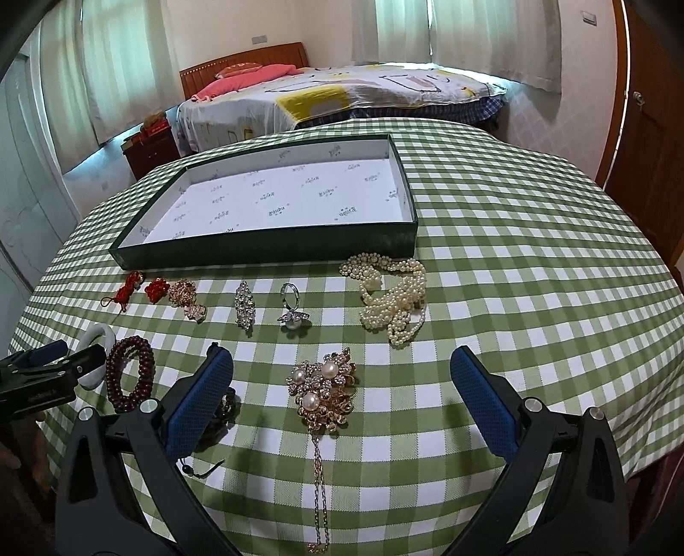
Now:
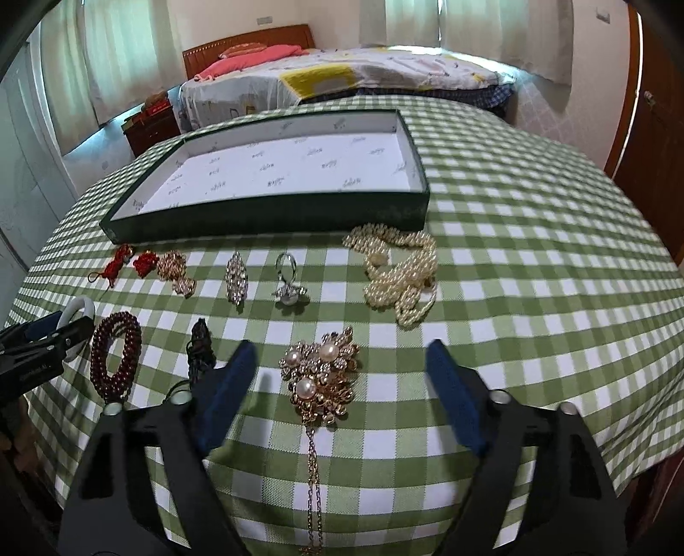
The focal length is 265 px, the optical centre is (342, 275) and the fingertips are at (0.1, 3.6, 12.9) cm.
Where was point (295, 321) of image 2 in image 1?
[299, 344]
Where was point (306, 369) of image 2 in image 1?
[311, 385]
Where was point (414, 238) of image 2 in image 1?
[405, 265]
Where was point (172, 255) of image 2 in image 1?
[183, 283]
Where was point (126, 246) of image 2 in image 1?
[136, 272]
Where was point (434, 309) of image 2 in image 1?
[424, 329]
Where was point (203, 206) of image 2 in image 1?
[209, 237]
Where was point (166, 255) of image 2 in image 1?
[177, 283]
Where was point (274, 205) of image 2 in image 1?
[276, 237]
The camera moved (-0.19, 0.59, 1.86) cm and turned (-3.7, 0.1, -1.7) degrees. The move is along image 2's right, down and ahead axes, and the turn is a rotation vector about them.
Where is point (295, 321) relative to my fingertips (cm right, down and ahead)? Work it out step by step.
Same point in image 1: (299, 344)
Lens distortion: small
Corrected for the turn = (299, 344) rotated by (3.7, -0.1, 1.7) degrees = (297, 325)
Shift in y = 325 - 321 = 4 px, too small to triangulate
Depth by eye ≈ 14.6 cm
Right of the camera = (x - centre x) * depth / focal length = (295 - 342) * 14.6 / 265 = -2.6 cm
Down from the camera = (y - centre y) * depth / focal length = (321 - 275) * 14.6 / 265 = 2.5 cm
Offset = (right, down, depth) - fingertips = (-2.6, 2.5, 14.6) - (0.1, 3.6, 12.9) = (-2.7, -1.1, 1.7) cm
Would closing now pinch that exact spot? no
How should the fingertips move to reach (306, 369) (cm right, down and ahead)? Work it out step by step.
Same point in image 1: (311, 385)
Lens distortion: small
Corrected for the turn = (311, 385) rotated by (3.7, -0.1, 1.7) degrees = (308, 365)
Shift in y = 365 - 369 = -4 px, too small to triangulate
Depth by eye ≈ 11.7 cm
Right of the camera ≈ -1.6 cm
Down from the camera ≈ 4.4 cm
Offset = (right, down, depth) - fingertips = (-1.6, 4.4, 11.7) - (0.1, 3.6, 12.9) = (-1.7, 0.8, -1.2) cm
Would closing now pinch that exact spot? yes
